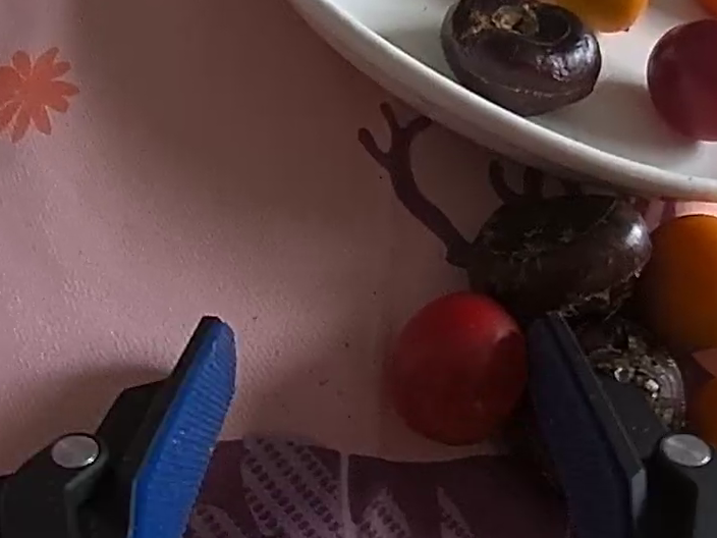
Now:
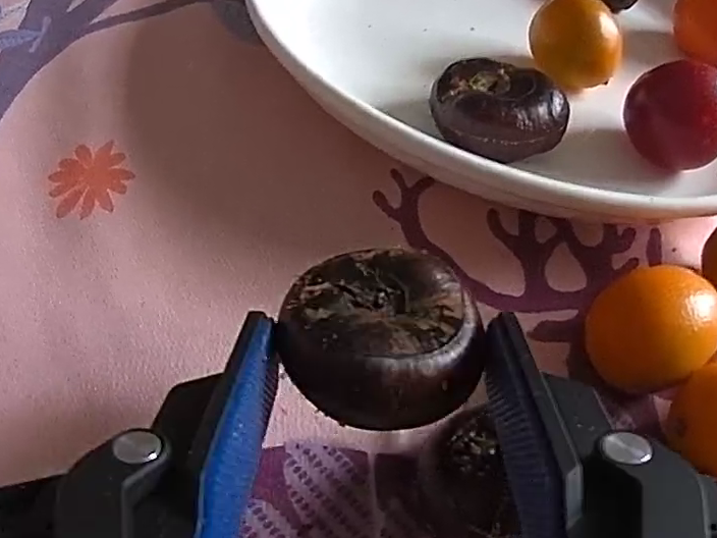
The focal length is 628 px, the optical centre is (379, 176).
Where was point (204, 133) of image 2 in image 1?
[164, 44]
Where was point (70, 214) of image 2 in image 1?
[1, 135]
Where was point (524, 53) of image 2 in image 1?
out of view
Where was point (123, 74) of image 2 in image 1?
out of view
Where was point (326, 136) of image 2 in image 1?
[307, 57]
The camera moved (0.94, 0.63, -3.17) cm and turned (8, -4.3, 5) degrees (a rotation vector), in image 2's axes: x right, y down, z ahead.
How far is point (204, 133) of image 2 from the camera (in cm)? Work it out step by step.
Match in image 1: (164, 44)
Lens distortion: too large to triangulate
Depth: about 21.9 cm
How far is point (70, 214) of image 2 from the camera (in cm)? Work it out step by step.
Match in image 1: (1, 135)
Lens distortion: too large to triangulate
Depth: about 18.8 cm
